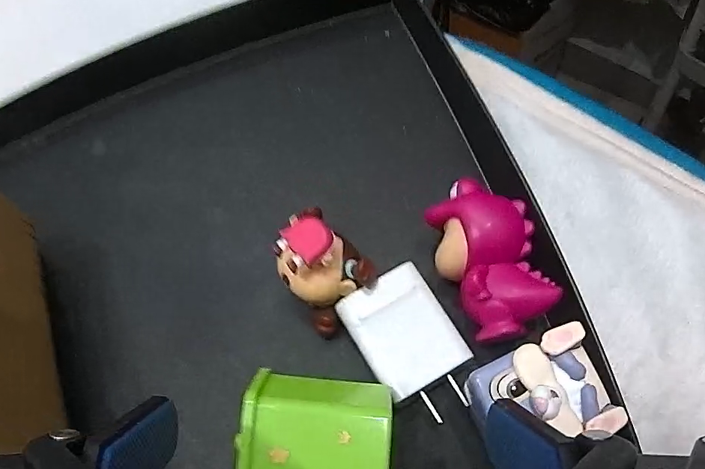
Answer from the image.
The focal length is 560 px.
In the image, the brown-haired figurine near column 313, row 274 is, relative to the grey rabbit toy near column 549, row 383, on the left.
Since the grey rabbit toy near column 549, row 383 won't move, the white plug adapter near column 407, row 334 must go to the right in the image to meet it.
In the camera's frame, moving the green container near column 313, row 461 to where the pink dinosaur figurine near column 493, row 263 is takes 6.8 cm right, 6.3 cm up and 4.0 cm forward.
The way the grey rabbit toy near column 549, row 383 must go, vertically in the frame, to land at the pink dinosaur figurine near column 493, row 263 is up.
the on-screen vertical direction for getting the pink dinosaur figurine near column 493, row 263 to the white plug adapter near column 407, row 334 is down
